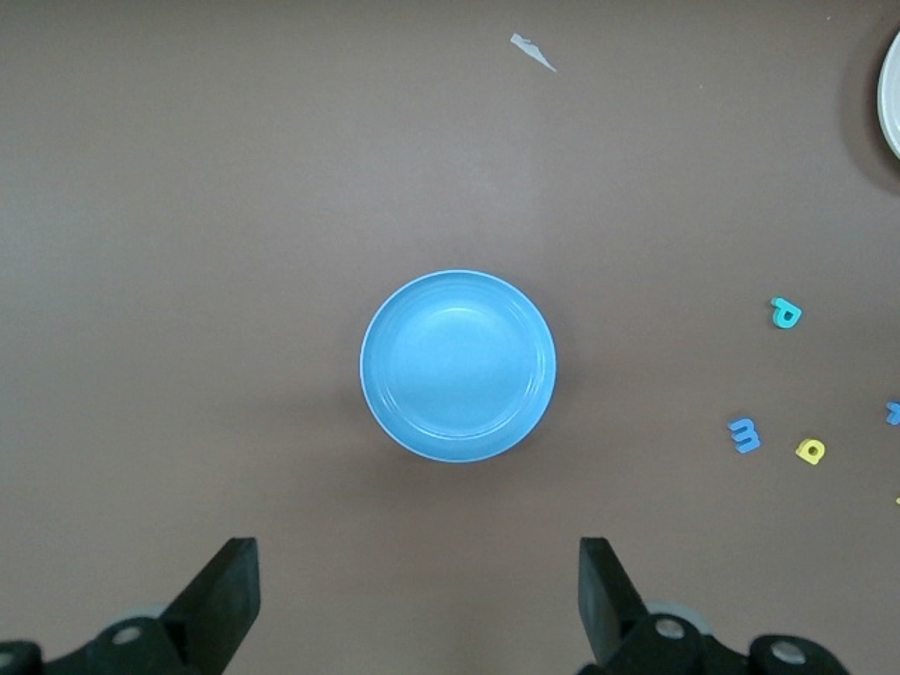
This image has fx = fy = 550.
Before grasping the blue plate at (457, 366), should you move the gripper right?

yes

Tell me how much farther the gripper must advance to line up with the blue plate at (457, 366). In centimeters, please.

40.6 centimeters

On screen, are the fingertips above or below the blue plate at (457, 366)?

below

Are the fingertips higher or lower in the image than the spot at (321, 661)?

higher

